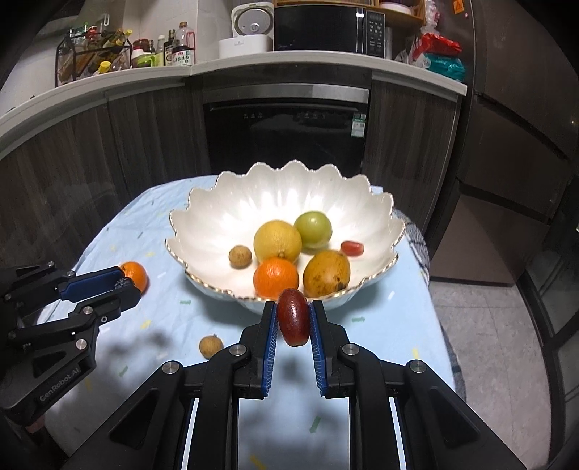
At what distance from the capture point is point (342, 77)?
0.539m

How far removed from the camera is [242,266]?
0.267m

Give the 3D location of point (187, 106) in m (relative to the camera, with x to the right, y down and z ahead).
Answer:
(-0.389, -0.522, 0.632)

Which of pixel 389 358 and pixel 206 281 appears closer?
pixel 389 358

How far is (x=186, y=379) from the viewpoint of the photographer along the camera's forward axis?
0.064 meters

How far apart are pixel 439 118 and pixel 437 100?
0.065m

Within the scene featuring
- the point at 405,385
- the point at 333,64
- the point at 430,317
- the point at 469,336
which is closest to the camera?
the point at 405,385

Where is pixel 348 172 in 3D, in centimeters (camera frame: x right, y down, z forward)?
(20.2, -27.3, 75.9)

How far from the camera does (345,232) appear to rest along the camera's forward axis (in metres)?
0.314

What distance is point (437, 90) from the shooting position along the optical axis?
0.476m

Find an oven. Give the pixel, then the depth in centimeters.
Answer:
(286, 127), 68.7 centimeters

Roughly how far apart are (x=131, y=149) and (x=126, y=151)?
0.018m

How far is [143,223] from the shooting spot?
0.346 meters

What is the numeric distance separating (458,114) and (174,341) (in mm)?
949

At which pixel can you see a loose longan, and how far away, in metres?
[211,346], 0.175 metres

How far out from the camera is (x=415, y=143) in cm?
62.8

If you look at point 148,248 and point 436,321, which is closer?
point 436,321

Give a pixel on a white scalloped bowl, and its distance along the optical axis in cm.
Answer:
[217,217], 31.8 cm

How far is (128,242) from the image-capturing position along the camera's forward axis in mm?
305

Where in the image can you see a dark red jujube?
[294,317]

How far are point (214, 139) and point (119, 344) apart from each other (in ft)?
2.579
